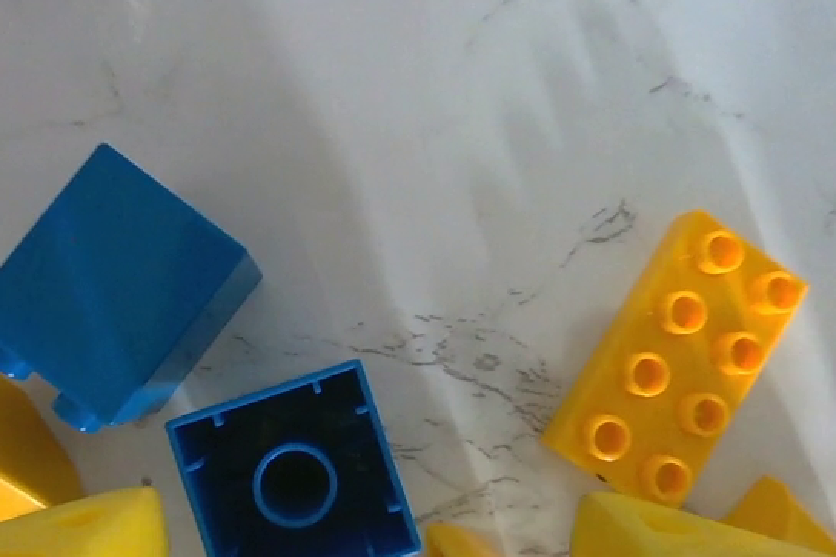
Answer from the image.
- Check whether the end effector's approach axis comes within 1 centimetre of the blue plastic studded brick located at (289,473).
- no
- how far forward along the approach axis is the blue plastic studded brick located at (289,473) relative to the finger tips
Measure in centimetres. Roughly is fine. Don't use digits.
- three centimetres
